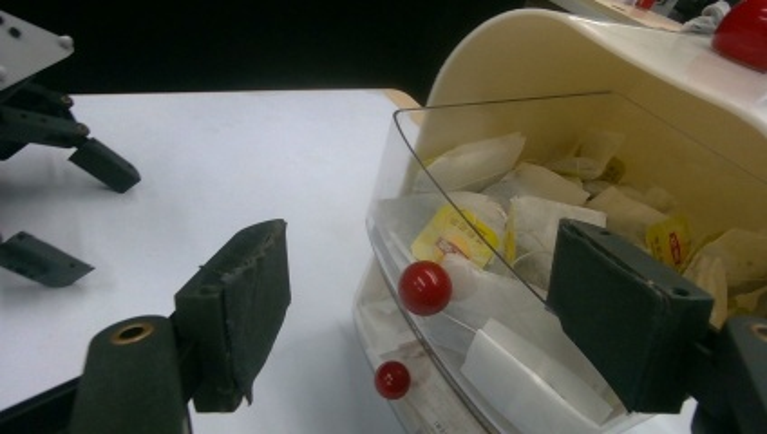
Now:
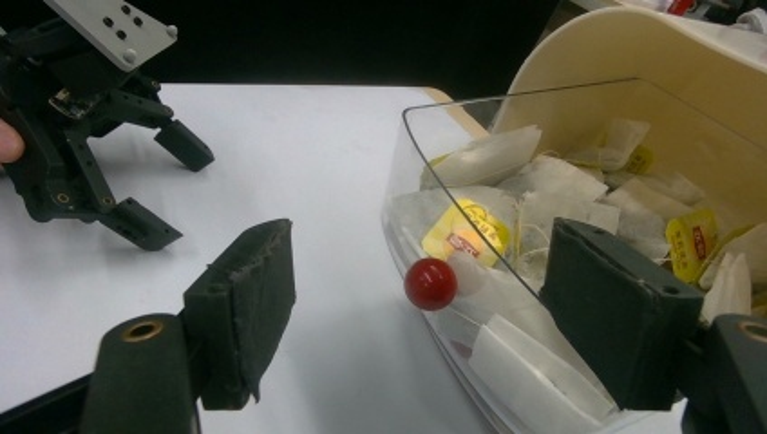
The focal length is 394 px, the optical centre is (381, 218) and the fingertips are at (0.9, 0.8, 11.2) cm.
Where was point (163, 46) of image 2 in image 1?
[55, 59]
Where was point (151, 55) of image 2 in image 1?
[36, 69]
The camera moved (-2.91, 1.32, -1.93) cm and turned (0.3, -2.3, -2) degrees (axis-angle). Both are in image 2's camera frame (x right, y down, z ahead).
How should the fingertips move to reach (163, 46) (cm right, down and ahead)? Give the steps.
In image 1: (55, 59)
Lens distortion: small
Without the rotation = (55, 59) rotated by (-0.3, 2.3, 2) degrees = (87, 56)
Parallax in x = 87 - 163 = -76 px
Pixels from centre = 87 - 381 = -294 px
Depth = (focal length * move right - pixels from centre * move ahead) / parallax = (394 * (-2.91) - (-294) * (-1.93)) / (-76) = (-1146.54 - 567.42) / (-76) = -1713.96 / (-76) = 22.6 cm
Right of the camera ≈ -12.7 cm
Down from the camera ≈ -10.0 cm
Offset = (right, down, depth) - fingertips = (-12.7, -10.0, 22.6) - (0.9, 0.8, 11.2) = (-13.6, -10.8, 11.4) cm
Would closing now pinch that exact spot? no
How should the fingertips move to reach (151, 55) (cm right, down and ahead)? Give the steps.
In image 1: (36, 69)
Lens distortion: small
Without the rotation = (36, 69) rotated by (-0.3, 2.3, 2) degrees = (69, 65)
Parallax in x = 69 - 151 = -82 px
Pixels from centre = 69 - 381 = -312 px
Depth = (focal length * move right - pixels from centre * move ahead) / parallax = (394 * (-2.91) - (-312) * (-1.93)) / (-82) = (-1146.54 - 602.16) / (-82) = -1748.7 / (-82) = 21.3 cm
Right of the camera ≈ -12.6 cm
Down from the camera ≈ -8.9 cm
Offset = (right, down, depth) - fingertips = (-12.6, -8.9, 21.3) - (0.9, 0.8, 11.2) = (-13.5, -9.7, 10.1) cm
Would closing now pinch that exact spot? no
